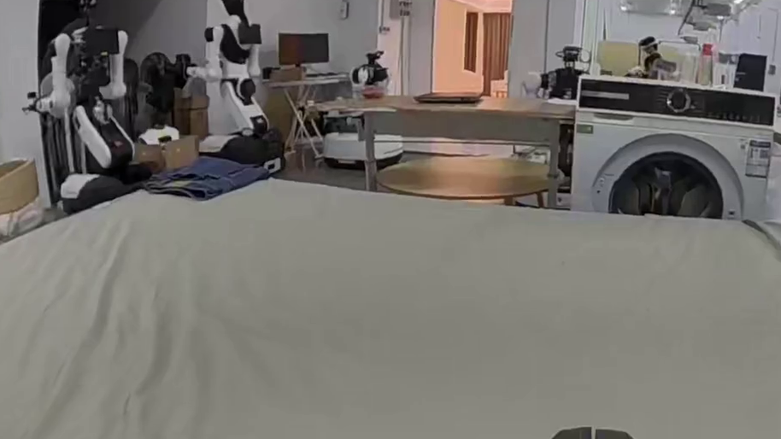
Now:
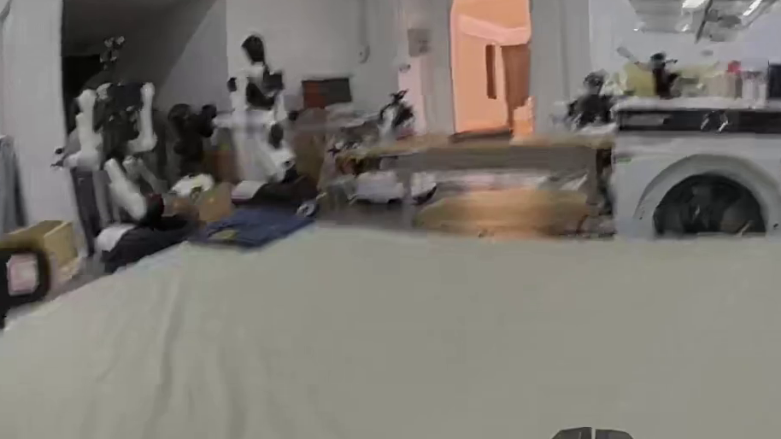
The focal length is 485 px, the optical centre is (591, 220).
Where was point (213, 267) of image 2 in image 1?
[166, 217]
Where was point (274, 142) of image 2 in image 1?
[246, 96]
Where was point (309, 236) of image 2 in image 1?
[266, 190]
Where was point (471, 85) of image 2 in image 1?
[449, 52]
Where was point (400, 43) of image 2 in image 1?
[381, 3]
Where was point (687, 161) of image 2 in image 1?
[648, 140]
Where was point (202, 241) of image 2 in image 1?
[157, 189]
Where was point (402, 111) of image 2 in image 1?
[377, 72]
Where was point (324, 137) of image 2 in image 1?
[296, 93]
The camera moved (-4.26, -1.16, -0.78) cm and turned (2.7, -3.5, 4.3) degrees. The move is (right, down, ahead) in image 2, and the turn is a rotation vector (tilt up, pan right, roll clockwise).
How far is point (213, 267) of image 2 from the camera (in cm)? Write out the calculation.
Same point in image 1: (166, 217)
Lens distortion: too large to triangulate
Estimated depth ≈ 82.2 cm
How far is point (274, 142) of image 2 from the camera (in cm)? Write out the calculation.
Same point in image 1: (246, 96)
Lens distortion: too large to triangulate
Estimated depth ≈ 340.0 cm
